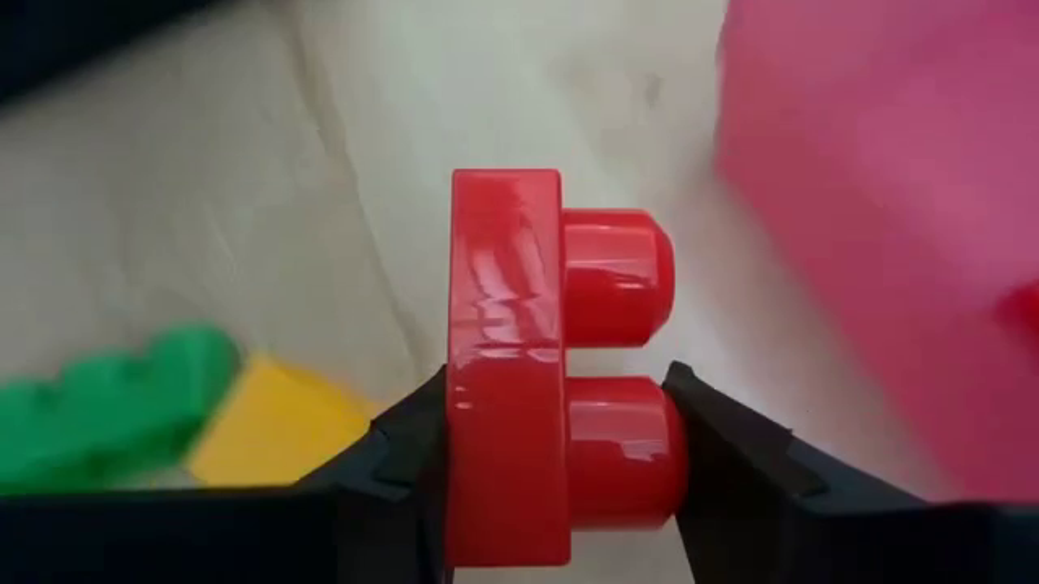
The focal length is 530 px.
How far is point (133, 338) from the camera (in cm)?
20.1
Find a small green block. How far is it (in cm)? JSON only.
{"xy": [103, 424], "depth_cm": 15.9}
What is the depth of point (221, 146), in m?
0.22
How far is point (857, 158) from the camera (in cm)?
14.1
